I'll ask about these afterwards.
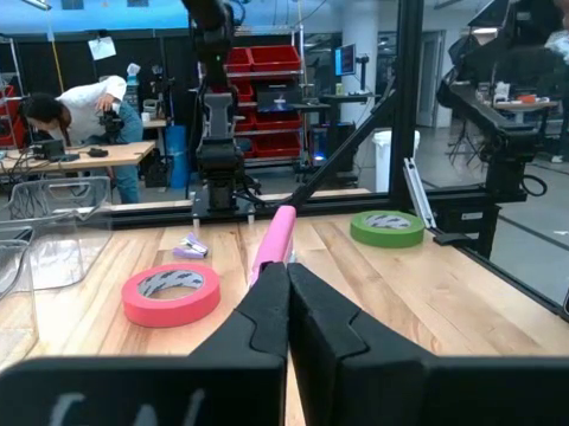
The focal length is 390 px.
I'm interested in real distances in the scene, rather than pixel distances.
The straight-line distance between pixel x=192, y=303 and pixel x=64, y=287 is 215 millimeters.
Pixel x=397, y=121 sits 763 millimeters from the camera.
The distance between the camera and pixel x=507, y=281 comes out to 520 millimeters.
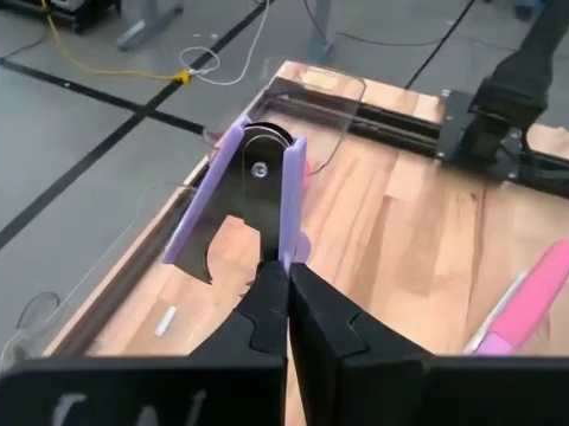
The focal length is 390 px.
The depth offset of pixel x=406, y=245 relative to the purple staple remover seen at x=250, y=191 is 446 millimeters.
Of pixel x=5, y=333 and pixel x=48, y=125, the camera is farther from pixel x=48, y=125.
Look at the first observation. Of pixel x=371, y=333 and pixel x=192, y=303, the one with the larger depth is pixel x=192, y=303.
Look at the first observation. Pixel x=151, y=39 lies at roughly 4623 millimeters from the camera.
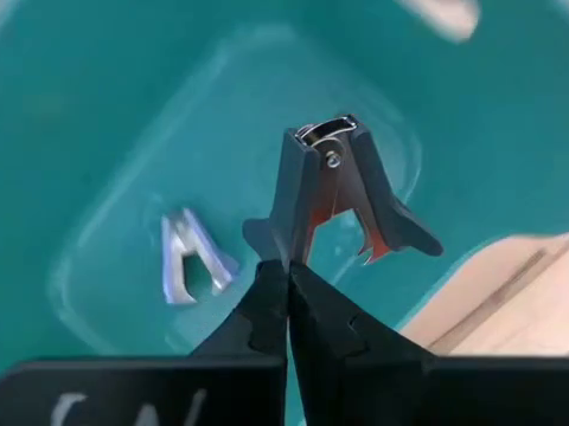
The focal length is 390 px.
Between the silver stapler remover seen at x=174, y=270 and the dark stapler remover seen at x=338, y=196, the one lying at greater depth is the silver stapler remover.
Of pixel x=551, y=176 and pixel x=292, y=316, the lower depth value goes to pixel x=292, y=316.
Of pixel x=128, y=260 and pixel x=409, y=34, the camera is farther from pixel x=128, y=260.
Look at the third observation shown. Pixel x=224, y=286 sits 225 millimeters from the camera.
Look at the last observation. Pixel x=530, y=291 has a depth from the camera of 231 millimeters.
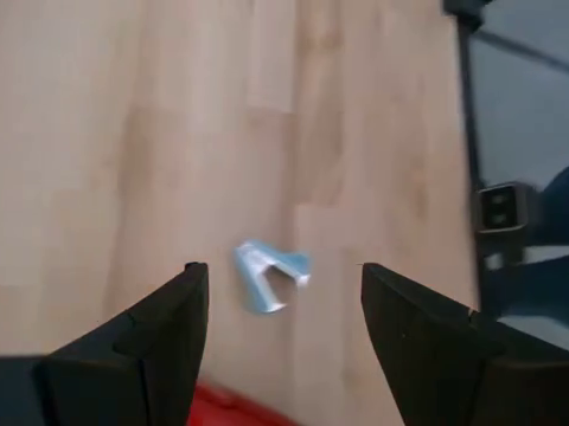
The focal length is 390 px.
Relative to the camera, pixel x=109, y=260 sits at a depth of 254 millimeters.
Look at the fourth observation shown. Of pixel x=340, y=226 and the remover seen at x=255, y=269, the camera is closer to the remover seen at x=255, y=269.
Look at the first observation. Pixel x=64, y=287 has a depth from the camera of 507 millimeters.
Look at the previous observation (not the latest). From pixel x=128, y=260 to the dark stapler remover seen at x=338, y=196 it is 170 millimeters.
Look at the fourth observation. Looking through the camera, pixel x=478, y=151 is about 426 millimeters away.
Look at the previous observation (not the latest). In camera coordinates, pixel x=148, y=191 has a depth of 237 millimeters.
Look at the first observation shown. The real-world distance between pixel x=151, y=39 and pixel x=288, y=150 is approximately 2192 millimeters.
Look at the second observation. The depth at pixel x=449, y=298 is 498 millimeters.
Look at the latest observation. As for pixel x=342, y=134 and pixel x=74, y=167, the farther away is pixel x=342, y=134.
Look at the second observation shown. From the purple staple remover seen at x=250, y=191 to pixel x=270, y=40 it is 2786 millimeters.
